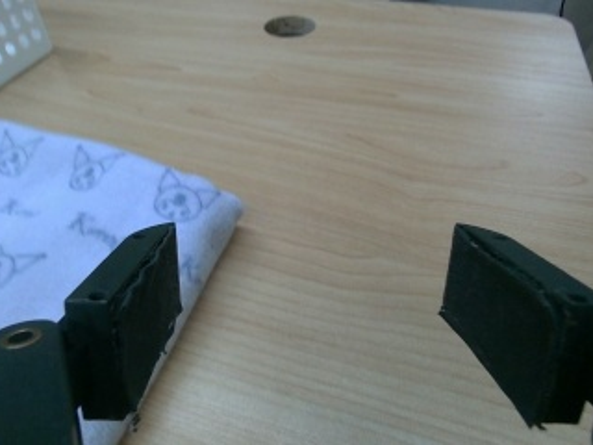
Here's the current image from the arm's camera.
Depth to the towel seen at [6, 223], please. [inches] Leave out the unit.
7.2

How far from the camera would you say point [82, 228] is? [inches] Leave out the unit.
6.7

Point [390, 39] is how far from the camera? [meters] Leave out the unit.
0.359

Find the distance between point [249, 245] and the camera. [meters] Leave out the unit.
0.205

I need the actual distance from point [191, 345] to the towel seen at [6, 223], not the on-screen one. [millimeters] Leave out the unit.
106

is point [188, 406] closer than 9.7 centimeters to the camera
no

